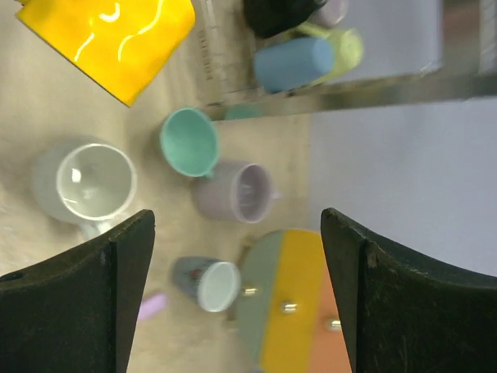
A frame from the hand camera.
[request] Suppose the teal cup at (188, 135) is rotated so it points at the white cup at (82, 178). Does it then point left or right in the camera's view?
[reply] Left
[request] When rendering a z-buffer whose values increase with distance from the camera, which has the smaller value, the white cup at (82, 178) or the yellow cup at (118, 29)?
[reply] The yellow cup
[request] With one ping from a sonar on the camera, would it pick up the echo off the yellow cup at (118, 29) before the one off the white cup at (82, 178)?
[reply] Yes
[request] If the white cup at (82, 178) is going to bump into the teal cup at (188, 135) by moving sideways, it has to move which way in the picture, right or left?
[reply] Right
